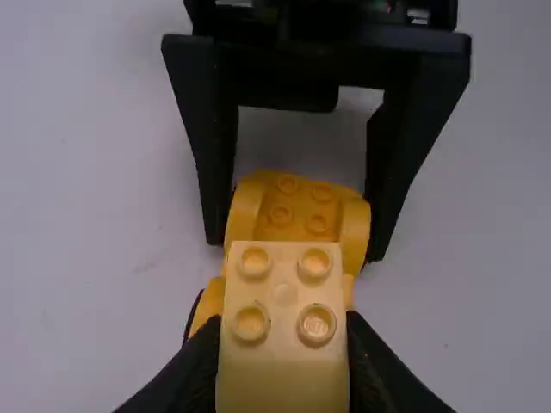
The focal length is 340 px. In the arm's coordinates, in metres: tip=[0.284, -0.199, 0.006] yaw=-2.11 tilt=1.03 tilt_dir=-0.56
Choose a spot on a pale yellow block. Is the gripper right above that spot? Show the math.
Pale yellow block: at (284, 297)
Spot straight below the gripper: (284, 331)
Offset right in the picture ≈ -0.001 m
Offset up in the picture ≈ 0.005 m
Picture right, in the arm's axes = (cos(yaw), sin(yaw)) = (cos(-2.11), sin(-2.11)) = (-0.513, -0.858)
Picture up, in the arm's axes = (-sin(yaw), cos(yaw)) = (0.858, -0.513)
Move = offset right × picture right + offset up × picture up = -0.001 × (-0.513, -0.858) + 0.005 × (0.858, -0.513) = (0.005, -0.002) m
New position = tip + move = (0.284, -0.199) + (0.005, -0.002) = (0.289, -0.201) m
Distance to move = √(0.005² + (-0.002)²) = 0.005 m
Lined up (within 0.02 m)? 0.005 < 0.02, so yes
